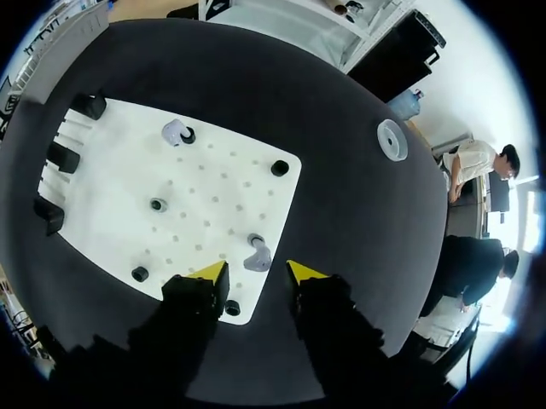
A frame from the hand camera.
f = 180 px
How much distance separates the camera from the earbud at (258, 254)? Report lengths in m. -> 0.112 m
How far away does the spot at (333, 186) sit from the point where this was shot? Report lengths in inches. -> 6.7 in
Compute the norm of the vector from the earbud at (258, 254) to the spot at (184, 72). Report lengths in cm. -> 19.7 cm
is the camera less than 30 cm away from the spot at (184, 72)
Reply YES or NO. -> YES
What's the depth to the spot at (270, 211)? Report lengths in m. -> 0.148 m
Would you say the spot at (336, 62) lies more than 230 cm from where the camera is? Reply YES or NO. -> NO
